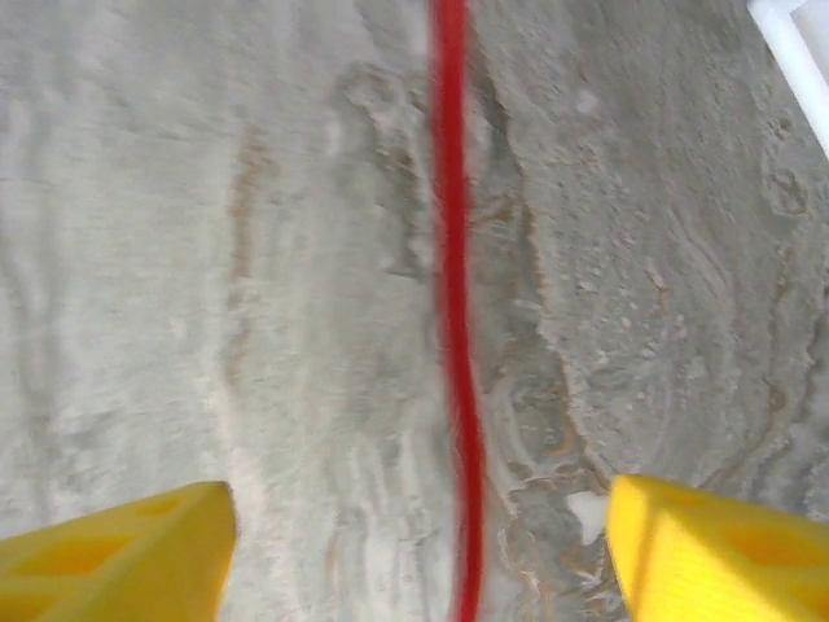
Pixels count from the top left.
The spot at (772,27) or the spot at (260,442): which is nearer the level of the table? The spot at (260,442).
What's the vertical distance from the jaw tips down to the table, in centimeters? 13 centimetres.
